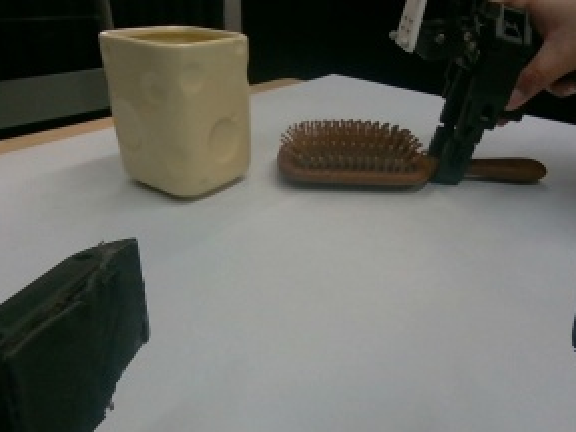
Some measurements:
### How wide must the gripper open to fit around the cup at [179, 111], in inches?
3.9 inches

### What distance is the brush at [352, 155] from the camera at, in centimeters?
36.1 centimeters

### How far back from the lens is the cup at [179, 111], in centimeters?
29.1 centimeters

